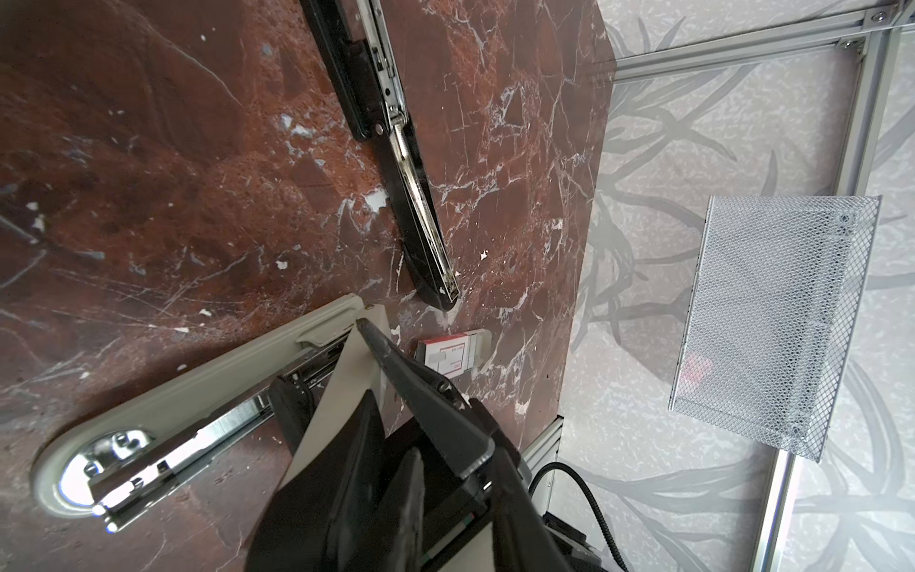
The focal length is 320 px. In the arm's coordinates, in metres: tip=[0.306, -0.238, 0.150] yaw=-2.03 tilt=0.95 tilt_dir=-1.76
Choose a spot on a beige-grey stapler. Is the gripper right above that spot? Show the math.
Beige-grey stapler: pixel (163, 411)
Spot straight below the gripper: (344, 406)
Error right in the picture: about -0.036 m
Error up in the picture: about -0.017 m
Picture right, in the arm's axes = (cos(yaw), sin(yaw)) = (cos(-2.03), sin(-2.03)) = (-0.443, -0.896)
Picture up, in the arm's axes = (-sin(yaw), cos(yaw)) = (0.896, -0.443)
Move = error right * picture right + error up * picture up = -0.036 * (-0.443, -0.896) + (-0.017) * (0.896, -0.443) = (0.001, 0.040) m
Target = tip + move = (0.306, -0.238) + (0.001, 0.040) = (0.307, -0.198) m
Length of the move = sqrt(0.001^2 + 0.040^2) = 0.040 m
Lined up (within 0.02 m)? 0.040 >= 0.02, so no
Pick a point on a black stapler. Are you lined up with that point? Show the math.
Black stapler: pixel (411, 208)
Spot straight below the gripper: (344, 406)
Error right in the picture: about 0.107 m
Error up in the picture: about 0.066 m
Picture right, in the arm's axes = (cos(yaw), sin(yaw)) = (cos(-2.03), sin(-2.03)) = (-0.443, -0.896)
Picture up, in the arm's axes = (-sin(yaw), cos(yaw)) = (0.896, -0.443)
Move = error right * picture right + error up * picture up = 0.107 * (-0.443, -0.896) + 0.066 * (0.896, -0.443) = (0.012, -0.125) m
Target = tip + move = (0.306, -0.238) + (0.012, -0.125) = (0.318, -0.363) m
Length of the move = sqrt(0.012^2 + (-0.125)^2) = 0.126 m
Lined up (within 0.02 m)? 0.126 >= 0.02, so no
